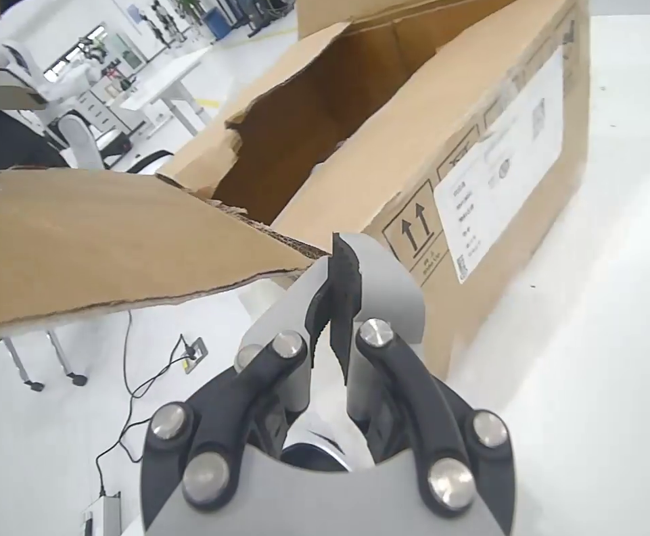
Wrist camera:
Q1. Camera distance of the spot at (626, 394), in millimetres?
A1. 179 millimetres.

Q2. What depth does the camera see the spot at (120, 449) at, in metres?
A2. 1.262 metres.

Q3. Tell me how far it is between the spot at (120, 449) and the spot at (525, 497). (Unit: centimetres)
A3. 153.1 centimetres.

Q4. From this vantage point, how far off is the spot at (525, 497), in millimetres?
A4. 180 millimetres.

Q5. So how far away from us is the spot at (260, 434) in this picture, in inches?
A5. 3.0 inches.

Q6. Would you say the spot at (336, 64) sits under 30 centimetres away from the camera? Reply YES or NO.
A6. NO.

